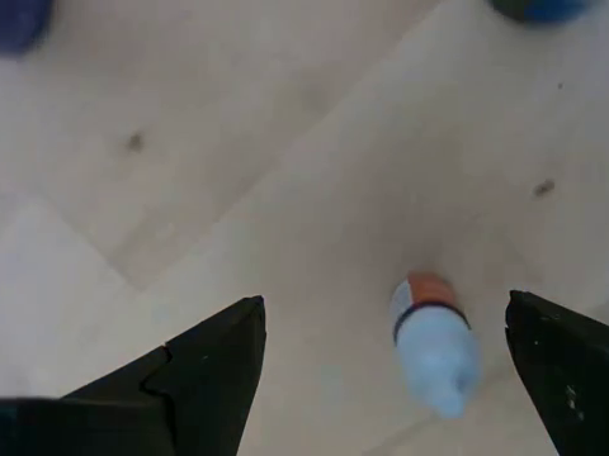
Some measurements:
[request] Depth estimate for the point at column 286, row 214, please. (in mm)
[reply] 122mm
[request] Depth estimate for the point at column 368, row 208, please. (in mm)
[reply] 117mm
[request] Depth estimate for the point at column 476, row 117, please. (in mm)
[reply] 106mm
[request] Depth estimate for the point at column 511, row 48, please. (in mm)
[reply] 101mm
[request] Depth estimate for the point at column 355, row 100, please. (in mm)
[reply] 111mm
